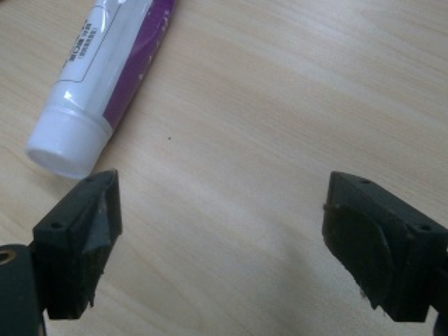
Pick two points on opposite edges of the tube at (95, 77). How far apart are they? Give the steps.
True span ≈ 3.1 cm
Opposite edges: (66, 63), (131, 95)
Apparent span = sqrt((131 - 66)^2 + (95 - 63)^2) = 72 px
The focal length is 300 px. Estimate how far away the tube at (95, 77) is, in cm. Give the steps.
Depth = focal length * true span / apparent span = 300 * 3.1 / 72 = 12.9 cm
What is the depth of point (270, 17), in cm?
17.9
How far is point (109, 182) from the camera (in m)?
0.09
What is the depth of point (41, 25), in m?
0.18
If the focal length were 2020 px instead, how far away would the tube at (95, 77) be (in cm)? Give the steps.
Depth = focal length * true span / apparent span = 2020 * 3.1 / 72 = 87.0 cm
